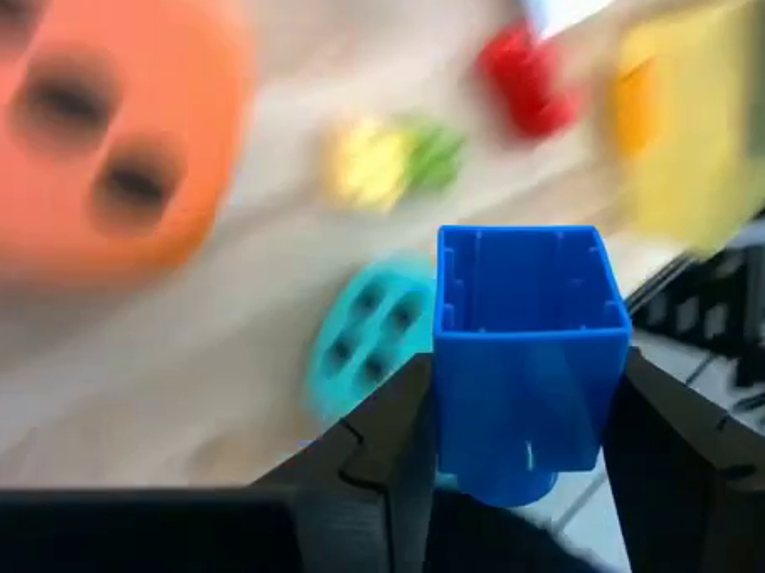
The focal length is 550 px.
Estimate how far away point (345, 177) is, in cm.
23.8
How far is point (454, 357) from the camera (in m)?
0.085
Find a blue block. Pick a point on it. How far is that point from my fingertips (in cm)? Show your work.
Where the fingertips would meet: pixel (512, 372), depth ~ 11.0 cm
Blue block: pixel (533, 389), depth ~ 8.9 cm
Ahead = object depth - fingertip depth = 8.9 - 11.0 = -2.1 cm
Right of the fingertips ~ 0.2 cm
Down from the fingertips ~ -0.1 cm
Straight-line distance = sqrt(ahead**2 + right**2 + down**2) = sqrt((-2.1)**2 + 0.2**2 + (-0.1)**2) = 2.1 cm
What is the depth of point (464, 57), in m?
0.298
